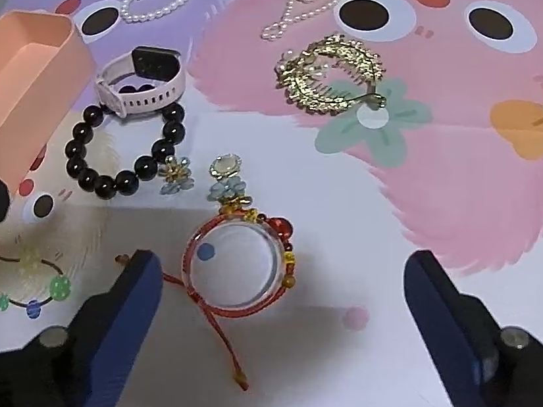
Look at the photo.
Estimate the gold hair clip at x=301, y=71's real width, not how big it looks in the image. No need to be exact. Answer in a sentence.
The breadth of the gold hair clip at x=301, y=71 is about 3 inches.
Please estimate how far the gold hair clip at x=301, y=71 lies from the pink box at x=12, y=89. No need to be exact. Answer in a sentence.
In the real scene, the gold hair clip at x=301, y=71 and the pink box at x=12, y=89 are separated by 10 inches, point to point.
